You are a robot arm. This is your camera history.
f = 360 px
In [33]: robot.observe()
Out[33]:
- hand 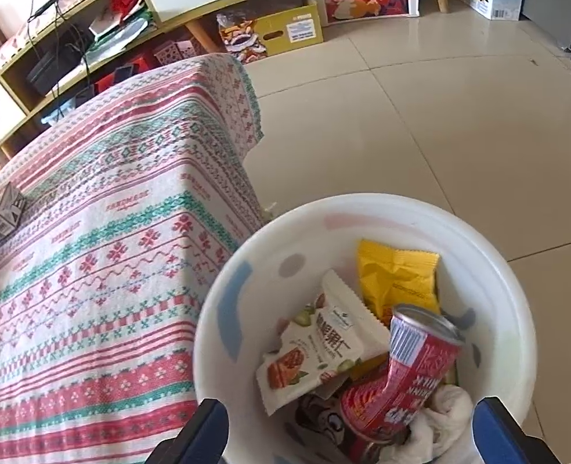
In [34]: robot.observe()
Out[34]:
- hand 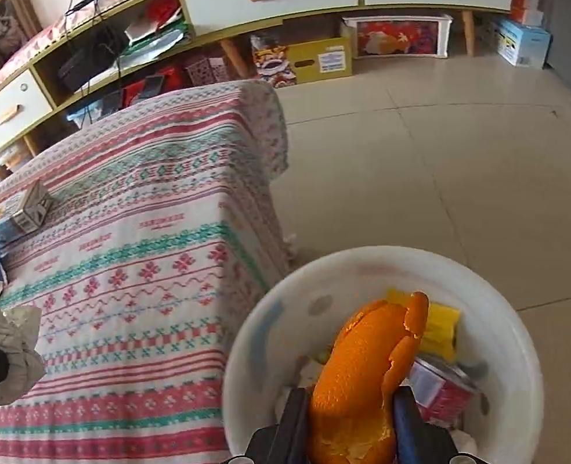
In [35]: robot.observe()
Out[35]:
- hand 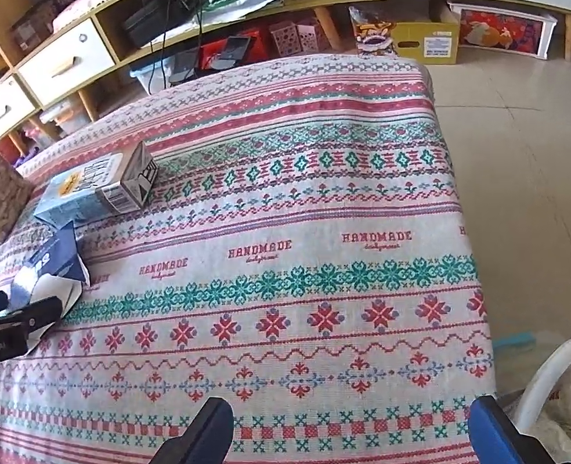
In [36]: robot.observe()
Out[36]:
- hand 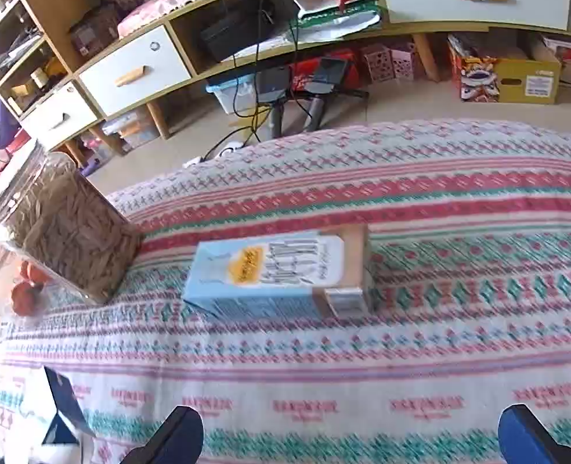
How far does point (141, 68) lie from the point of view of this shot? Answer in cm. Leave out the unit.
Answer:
94.4
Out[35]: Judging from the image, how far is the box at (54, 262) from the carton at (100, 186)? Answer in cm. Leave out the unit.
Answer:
7.1
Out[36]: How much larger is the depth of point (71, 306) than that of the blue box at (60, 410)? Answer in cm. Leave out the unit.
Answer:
17.9
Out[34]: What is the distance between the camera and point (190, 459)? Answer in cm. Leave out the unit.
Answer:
16.8
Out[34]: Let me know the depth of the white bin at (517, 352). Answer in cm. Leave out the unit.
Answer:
17.0
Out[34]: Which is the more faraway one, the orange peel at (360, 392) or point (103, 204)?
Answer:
point (103, 204)
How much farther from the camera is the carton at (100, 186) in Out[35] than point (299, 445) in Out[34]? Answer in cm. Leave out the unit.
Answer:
16.7
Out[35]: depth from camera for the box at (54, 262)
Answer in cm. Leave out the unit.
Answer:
24.9
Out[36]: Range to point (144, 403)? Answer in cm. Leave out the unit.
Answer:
22.6
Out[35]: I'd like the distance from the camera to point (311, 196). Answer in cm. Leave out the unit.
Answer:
23.1
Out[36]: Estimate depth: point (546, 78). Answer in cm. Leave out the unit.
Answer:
68.5
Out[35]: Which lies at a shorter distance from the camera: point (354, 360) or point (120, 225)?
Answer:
point (354, 360)
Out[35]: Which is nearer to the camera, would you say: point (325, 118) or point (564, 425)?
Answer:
point (564, 425)
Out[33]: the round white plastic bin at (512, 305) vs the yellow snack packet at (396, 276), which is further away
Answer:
yellow snack packet
